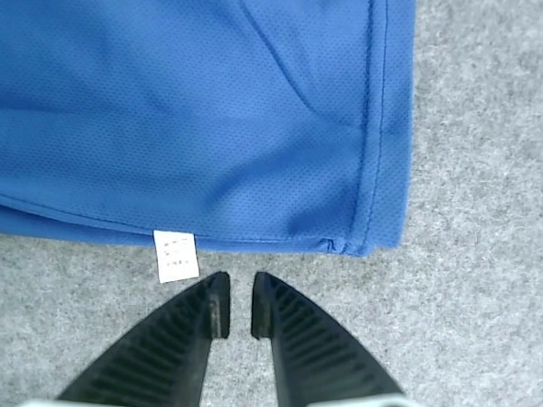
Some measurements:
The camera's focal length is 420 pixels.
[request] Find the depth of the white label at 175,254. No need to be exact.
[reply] 165 mm
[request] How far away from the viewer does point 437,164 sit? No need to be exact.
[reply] 172 mm
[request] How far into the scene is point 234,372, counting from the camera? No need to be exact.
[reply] 183 mm
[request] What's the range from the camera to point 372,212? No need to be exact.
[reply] 158 mm
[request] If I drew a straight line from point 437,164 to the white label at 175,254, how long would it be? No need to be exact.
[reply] 112 mm
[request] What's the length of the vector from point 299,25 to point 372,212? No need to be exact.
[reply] 76 mm
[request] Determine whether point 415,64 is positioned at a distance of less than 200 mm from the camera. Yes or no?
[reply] yes
